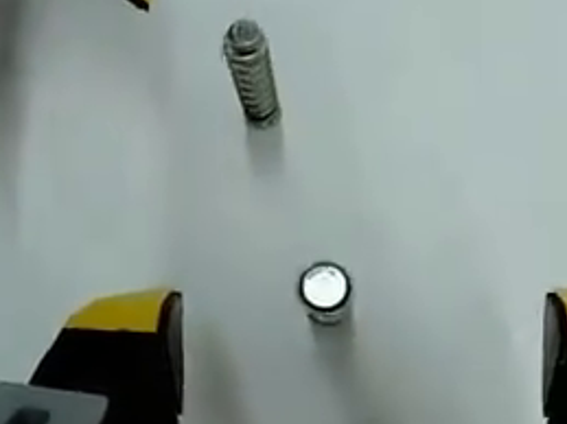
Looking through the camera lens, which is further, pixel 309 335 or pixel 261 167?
pixel 261 167

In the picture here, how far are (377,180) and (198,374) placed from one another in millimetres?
107

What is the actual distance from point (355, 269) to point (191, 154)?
8.5 cm

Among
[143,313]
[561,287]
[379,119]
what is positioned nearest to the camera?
[143,313]

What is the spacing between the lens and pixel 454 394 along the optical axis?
15.8 cm

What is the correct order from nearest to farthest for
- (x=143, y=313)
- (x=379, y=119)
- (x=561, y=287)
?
(x=143, y=313), (x=561, y=287), (x=379, y=119)

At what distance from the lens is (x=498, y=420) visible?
0.498 feet

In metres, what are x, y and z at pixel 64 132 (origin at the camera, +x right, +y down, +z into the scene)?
(-0.109, -0.034, 0.210)

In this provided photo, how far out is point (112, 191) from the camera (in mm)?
197

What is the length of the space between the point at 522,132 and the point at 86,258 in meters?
0.201

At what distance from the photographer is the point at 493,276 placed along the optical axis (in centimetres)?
17.0

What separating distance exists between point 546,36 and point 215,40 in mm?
175

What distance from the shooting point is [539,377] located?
15.5 centimetres

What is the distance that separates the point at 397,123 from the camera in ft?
0.641

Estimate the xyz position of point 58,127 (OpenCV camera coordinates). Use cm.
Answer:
(-11.4, -3.6, 21.1)

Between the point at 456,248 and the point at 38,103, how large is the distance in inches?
8.40

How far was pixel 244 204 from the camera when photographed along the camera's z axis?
0.624 ft

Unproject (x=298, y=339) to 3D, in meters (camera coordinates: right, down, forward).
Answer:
(0.005, 0.049, 0.171)

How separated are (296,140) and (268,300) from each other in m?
0.069

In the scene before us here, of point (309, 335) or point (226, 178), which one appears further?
point (226, 178)

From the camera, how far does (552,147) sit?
18.4 cm

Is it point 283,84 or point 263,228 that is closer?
point 263,228

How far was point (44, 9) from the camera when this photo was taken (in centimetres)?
24.0
